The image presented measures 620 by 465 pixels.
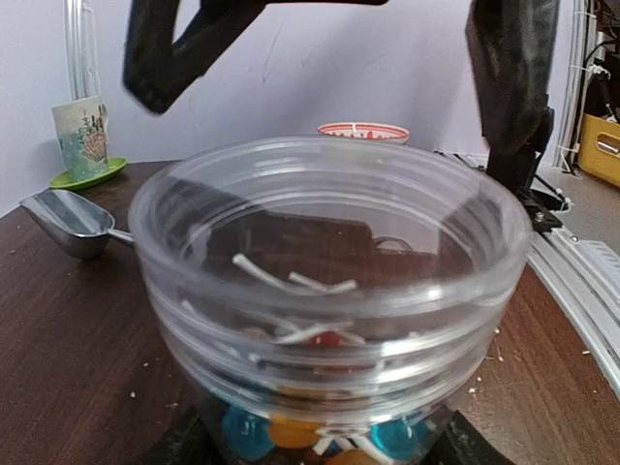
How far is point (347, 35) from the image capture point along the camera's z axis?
48.2 centimetres

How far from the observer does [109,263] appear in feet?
0.82

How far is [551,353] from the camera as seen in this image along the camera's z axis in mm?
160

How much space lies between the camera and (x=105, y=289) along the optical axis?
21.7 cm

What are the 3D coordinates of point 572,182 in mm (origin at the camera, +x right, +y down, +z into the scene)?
(464, -109, 465)

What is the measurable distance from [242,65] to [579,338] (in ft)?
1.98

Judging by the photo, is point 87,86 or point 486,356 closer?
point 486,356

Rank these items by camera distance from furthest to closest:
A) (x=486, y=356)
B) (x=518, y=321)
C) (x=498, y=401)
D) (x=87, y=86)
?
(x=87, y=86) > (x=518, y=321) > (x=486, y=356) > (x=498, y=401)

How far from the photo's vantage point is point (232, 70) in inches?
20.41

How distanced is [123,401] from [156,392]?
0.065 feet

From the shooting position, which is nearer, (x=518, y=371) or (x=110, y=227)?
(x=518, y=371)

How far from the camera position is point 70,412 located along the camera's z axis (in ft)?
0.40

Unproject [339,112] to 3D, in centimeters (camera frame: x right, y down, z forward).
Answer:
(3.8, -23.1, 55.0)

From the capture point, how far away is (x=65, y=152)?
1.353ft

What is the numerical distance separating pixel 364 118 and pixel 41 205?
51.0 cm

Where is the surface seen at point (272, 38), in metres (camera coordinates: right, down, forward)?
(-0.079, -0.356, 0.490)

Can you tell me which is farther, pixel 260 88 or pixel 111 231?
pixel 260 88

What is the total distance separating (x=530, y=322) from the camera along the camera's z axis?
0.610 ft

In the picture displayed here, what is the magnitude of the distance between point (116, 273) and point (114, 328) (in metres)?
0.07

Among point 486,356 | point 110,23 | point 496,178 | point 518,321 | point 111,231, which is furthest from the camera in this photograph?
point 110,23

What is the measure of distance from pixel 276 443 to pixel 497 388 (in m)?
0.14

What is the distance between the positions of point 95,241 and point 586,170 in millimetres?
833

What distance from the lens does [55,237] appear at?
8.71 inches
